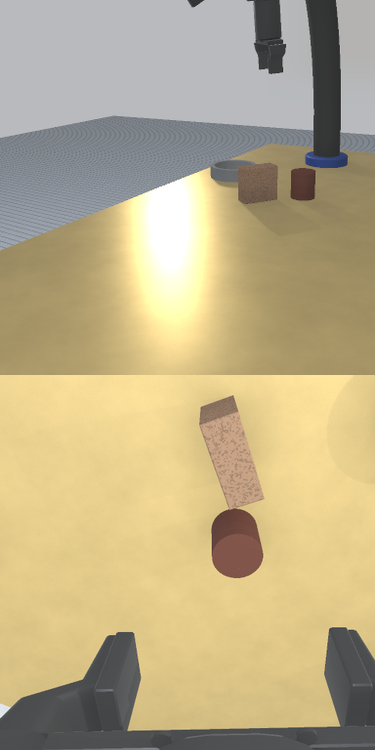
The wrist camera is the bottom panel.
Which is the more distant of the box seen at (230,452) and the cylinder seen at (236,544)?
the cylinder
Which of the two, the spot at pixel (129,386) or the spot at pixel (77,657), is further from the camera?
the spot at pixel (77,657)
What's the distance from my viewpoint to the spot at pixel (49,681), in cm?
47.0 cm
Estimate the distance that separates the box seen at (230,452) and the spot at pixel (77,657). In cm, please.
29.3 cm
Is the spot at pixel (152,400) set back farther from the camera than the spot at pixel (301,530)?
no
camera to the spot at pixel (279,493) distance pls
In cm, please.
34.0 cm
